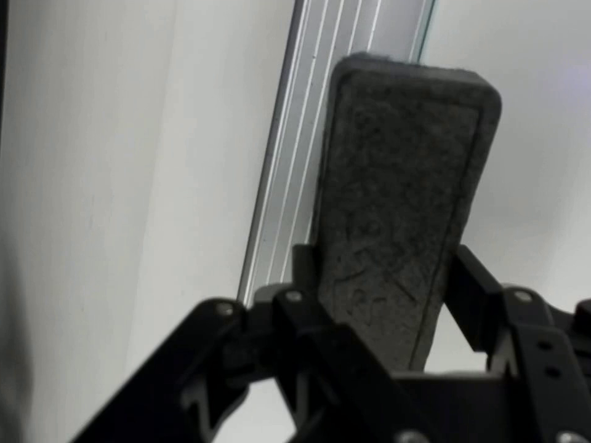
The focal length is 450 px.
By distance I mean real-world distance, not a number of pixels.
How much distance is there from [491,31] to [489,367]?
20.0 centimetres

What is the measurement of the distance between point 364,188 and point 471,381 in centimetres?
7.8

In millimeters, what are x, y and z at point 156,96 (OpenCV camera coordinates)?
(-143, -128, 464)

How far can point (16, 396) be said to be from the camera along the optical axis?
3.056 feet

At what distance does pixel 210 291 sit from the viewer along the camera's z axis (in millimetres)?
405

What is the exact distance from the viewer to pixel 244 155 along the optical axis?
360 millimetres

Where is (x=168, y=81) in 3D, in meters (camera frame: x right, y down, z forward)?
(-0.124, -0.137, 0.443)

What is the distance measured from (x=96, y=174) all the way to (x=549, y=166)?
0.52 metres

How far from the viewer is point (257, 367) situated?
11.8 cm

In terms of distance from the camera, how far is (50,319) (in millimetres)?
743

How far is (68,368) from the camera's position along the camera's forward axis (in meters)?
0.69

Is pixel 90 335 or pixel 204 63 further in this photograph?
pixel 90 335

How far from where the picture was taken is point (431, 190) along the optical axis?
0.15m

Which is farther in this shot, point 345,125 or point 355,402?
point 345,125

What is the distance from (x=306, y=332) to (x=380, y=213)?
0.07 m

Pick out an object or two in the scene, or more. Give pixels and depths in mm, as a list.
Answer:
- duster (396, 166): 154 mm

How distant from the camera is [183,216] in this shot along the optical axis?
43.1 cm

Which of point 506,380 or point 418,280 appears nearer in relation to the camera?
point 506,380
